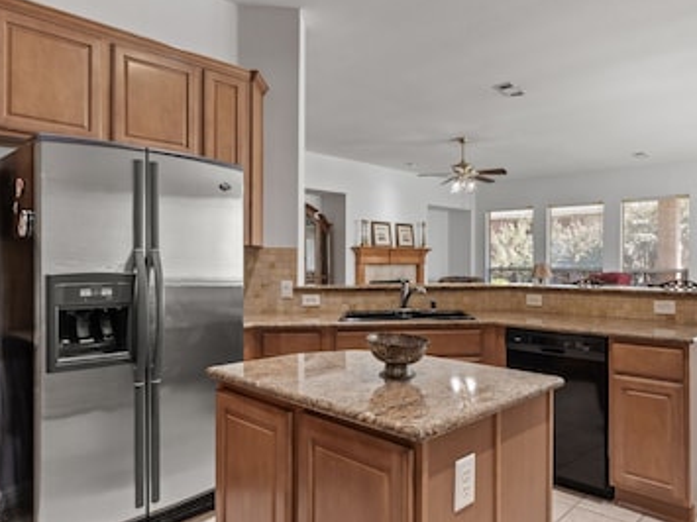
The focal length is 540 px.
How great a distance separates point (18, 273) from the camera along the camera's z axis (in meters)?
2.48

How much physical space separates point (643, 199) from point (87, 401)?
344 inches

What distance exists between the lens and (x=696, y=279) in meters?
7.88

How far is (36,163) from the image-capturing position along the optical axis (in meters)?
2.32

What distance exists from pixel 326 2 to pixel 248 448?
288cm

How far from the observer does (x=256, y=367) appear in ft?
6.04

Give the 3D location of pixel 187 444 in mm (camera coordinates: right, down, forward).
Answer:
(-724, 859, 2676)

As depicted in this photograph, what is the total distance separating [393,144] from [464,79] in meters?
2.75

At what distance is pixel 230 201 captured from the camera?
2802 millimetres

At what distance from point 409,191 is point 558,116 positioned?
13.6ft

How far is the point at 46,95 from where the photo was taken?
272cm

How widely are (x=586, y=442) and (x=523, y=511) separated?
1458 millimetres

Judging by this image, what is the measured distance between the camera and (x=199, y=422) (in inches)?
107

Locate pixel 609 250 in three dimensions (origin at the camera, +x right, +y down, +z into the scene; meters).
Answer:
(4.62, -0.20, 8.96)

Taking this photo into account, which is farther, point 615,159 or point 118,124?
point 615,159

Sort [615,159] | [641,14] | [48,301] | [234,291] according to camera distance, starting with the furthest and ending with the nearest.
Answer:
[615,159] → [641,14] → [234,291] → [48,301]

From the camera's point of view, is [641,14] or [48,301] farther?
[641,14]

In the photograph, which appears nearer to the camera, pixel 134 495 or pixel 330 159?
pixel 134 495

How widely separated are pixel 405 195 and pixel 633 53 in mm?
5871

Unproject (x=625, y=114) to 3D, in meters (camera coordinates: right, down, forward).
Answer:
(3.09, -1.63, 5.64)

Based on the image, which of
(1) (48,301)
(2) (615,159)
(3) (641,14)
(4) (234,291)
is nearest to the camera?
(1) (48,301)

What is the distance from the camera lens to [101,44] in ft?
9.42

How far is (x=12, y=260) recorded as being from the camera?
2540mm
